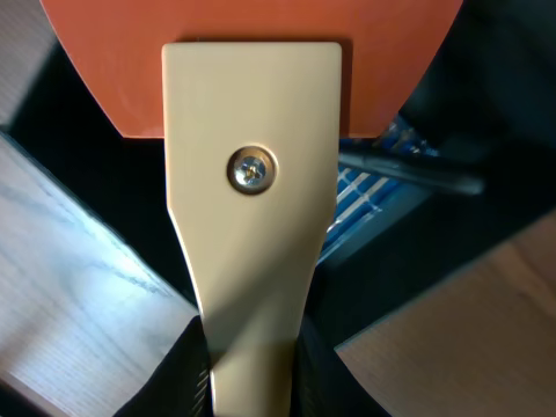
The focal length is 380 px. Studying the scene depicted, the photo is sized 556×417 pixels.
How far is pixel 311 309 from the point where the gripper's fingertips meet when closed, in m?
0.154

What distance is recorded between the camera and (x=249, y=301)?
0.243 ft

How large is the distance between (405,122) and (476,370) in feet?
0.658

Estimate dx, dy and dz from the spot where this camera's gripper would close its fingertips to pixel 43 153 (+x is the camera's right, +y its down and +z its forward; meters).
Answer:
(-0.104, -0.061, 0.076)

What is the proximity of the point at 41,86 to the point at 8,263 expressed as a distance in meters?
0.192

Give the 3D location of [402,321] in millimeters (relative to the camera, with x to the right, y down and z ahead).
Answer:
(90, 82, 282)

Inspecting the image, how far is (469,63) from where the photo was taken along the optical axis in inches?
8.33

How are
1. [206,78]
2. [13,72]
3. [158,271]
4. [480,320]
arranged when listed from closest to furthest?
[206,78]
[158,271]
[13,72]
[480,320]

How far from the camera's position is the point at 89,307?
0.294m

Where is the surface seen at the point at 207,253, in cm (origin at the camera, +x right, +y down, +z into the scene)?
(-1.3, 0.8, 7.0)

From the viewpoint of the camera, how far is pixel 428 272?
0.614 ft

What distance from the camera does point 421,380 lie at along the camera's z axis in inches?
11.87

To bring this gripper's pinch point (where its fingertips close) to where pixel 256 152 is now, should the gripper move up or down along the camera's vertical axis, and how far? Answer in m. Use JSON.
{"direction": "up", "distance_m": 0.044}

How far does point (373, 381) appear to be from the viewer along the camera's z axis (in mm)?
305

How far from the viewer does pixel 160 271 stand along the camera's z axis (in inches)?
7.29

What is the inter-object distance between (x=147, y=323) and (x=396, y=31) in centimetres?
29.1

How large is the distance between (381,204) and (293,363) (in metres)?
0.173

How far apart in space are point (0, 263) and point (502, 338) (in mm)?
387

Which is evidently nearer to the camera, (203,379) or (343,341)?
(203,379)

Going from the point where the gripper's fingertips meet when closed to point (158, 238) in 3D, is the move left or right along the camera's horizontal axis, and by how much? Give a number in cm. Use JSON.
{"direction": "left", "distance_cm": 5.8}

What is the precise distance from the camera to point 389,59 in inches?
2.69

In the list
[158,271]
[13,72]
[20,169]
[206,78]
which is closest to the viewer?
[206,78]

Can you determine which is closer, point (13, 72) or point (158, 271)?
point (158, 271)

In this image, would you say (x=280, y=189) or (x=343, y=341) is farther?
(x=343, y=341)

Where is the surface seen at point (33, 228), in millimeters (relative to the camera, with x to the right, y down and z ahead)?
(-186, 15, 270)

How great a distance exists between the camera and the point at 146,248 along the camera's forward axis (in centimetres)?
18.9
